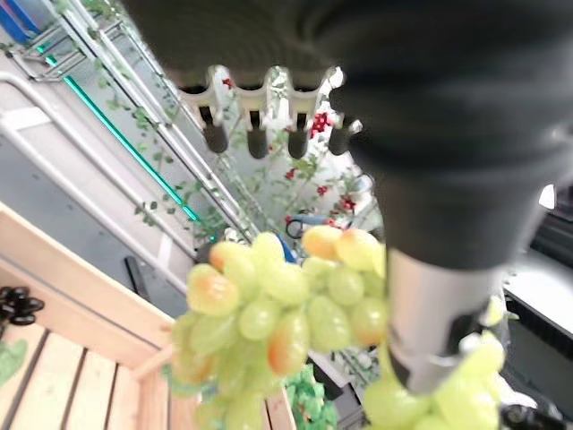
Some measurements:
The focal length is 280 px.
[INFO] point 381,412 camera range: 12.0cm
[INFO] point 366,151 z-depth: 6.5cm
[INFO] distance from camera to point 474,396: 11.7cm
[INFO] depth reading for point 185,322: 14.0cm
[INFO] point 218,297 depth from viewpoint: 12.7cm
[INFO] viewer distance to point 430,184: 5.6cm
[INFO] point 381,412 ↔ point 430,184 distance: 10.9cm
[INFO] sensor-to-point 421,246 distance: 6.7cm
